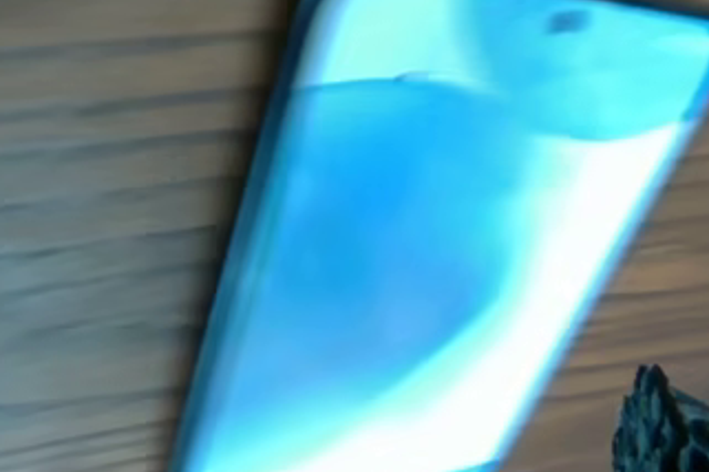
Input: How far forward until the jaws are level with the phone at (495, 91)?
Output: approximately 22 mm
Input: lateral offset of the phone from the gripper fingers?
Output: right 29 mm
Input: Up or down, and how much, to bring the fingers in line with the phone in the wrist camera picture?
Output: up 38 mm
